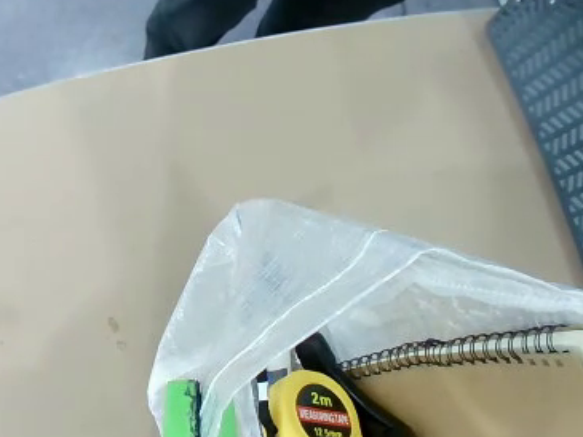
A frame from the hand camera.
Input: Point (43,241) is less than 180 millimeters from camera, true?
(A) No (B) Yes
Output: A
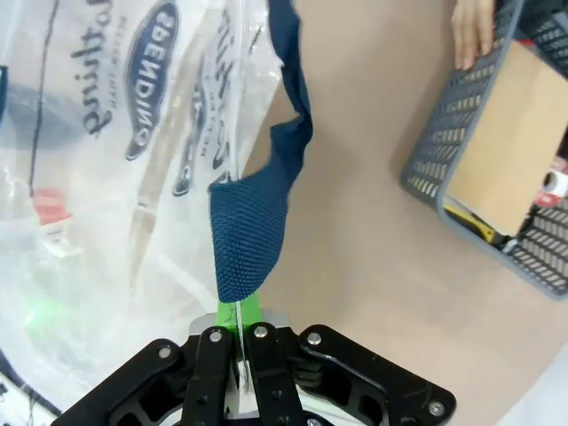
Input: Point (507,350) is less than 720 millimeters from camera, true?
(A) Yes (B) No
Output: A
